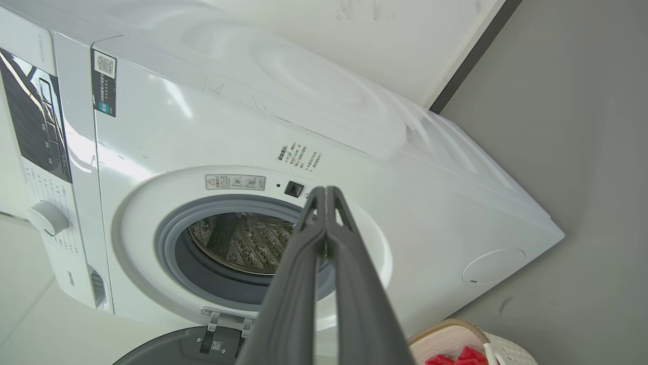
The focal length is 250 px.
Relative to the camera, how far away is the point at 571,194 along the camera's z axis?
1.458ft

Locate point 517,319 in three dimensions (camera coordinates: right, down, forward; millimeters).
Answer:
(365, 262, 453)

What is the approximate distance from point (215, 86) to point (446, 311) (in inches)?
24.57

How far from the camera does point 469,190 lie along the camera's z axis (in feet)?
1.22

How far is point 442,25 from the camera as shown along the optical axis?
74.1cm

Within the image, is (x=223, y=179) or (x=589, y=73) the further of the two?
(x=589, y=73)

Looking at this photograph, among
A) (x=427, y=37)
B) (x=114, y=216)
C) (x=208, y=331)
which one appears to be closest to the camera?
(x=114, y=216)

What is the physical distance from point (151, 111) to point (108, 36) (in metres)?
0.09

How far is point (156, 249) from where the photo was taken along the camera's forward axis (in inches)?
17.21

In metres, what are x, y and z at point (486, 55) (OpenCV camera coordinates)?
(0.518, -0.394, 0.777)

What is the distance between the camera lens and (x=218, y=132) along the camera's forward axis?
11.20 inches

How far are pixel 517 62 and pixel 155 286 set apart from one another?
103.4 centimetres

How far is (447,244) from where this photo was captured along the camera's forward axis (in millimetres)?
408

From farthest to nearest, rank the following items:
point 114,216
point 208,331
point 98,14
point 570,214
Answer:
point 208,331
point 570,214
point 114,216
point 98,14

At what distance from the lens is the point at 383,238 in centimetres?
40.0

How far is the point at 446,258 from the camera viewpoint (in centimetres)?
43.2

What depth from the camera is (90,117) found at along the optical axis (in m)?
0.27

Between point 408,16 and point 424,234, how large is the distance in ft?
2.20

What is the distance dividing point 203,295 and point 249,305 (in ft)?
0.33

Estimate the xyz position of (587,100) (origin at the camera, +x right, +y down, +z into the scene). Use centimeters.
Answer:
(51.9, -15.6, 46.3)

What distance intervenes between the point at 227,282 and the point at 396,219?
423 mm

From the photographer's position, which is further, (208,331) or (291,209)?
(208,331)

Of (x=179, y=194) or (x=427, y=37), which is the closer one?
(x=179, y=194)
